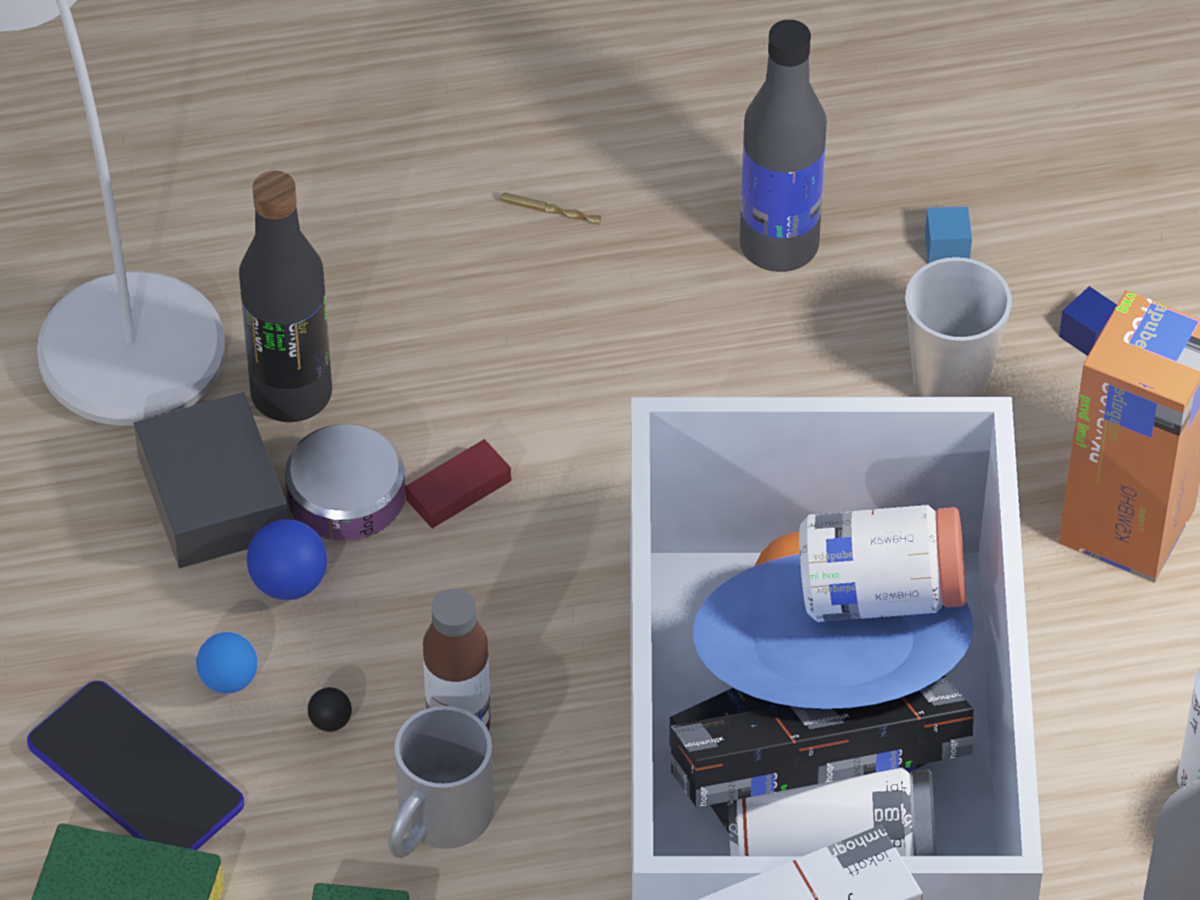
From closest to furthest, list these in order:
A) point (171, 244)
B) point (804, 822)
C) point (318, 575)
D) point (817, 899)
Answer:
point (817, 899) < point (804, 822) < point (318, 575) < point (171, 244)

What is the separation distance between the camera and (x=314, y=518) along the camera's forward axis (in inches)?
131.09

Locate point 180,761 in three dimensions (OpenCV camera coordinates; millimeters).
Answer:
(-289, 214, 3227)

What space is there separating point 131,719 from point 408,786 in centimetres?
22.2

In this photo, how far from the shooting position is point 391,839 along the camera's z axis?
3.137 meters

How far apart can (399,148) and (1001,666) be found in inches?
27.63

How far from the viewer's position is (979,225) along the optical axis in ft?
11.556

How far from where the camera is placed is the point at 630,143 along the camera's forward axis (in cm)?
357.0

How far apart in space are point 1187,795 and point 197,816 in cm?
70.2

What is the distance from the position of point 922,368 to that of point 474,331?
336mm

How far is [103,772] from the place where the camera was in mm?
3222

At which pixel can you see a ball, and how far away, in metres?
[286,559], 3.275 metres

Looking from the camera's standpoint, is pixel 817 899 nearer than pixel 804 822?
Yes

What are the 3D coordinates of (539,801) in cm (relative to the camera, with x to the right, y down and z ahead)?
(-4.1, 24.1, 321.8)

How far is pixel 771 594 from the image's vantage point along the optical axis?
3.210 meters

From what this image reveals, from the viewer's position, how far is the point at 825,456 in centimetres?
324.6

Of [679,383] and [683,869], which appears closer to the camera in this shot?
[683,869]

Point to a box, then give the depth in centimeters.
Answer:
(1136, 439), 321.3 centimeters

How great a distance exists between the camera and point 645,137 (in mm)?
3574
